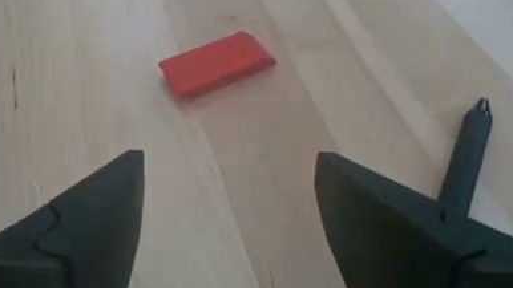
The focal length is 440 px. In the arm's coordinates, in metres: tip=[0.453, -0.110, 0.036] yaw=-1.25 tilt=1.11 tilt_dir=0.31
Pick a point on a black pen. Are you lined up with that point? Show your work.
Black pen: pixel (463, 154)
Spot straight below the gripper: (224, 255)
Gap right in the picture ~ 0.091 m
Gap up in the picture ~ 0.036 m
Picture right, in the arm's axes = (cos(yaw), sin(yaw)) = (cos(-1.25), sin(-1.25)) = (0.315, -0.949)
Picture up, in the arm's axes = (-sin(yaw), cos(yaw)) = (0.949, 0.315)
Move = gap right * picture right + gap up * picture up = 0.091 * (0.315, -0.949) + 0.036 * (0.949, 0.315) = (0.063, -0.075) m
Target = tip + move = (0.453, -0.110) + (0.063, -0.075) = (0.516, -0.185) m
Length of the move = sqrt(0.063**2 + (-0.075)**2) = 0.098 m
Lined up (within 0.02 m)? 0.098 >= 0.02, so no
